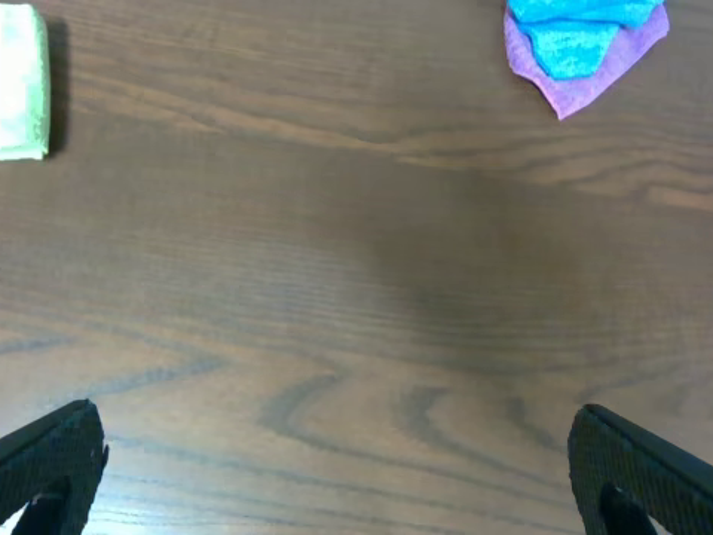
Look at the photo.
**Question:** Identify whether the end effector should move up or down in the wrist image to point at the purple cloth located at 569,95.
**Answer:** up

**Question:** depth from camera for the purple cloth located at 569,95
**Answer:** ~43.6 centimetres

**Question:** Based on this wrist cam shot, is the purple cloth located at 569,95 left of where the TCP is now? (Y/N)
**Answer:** N

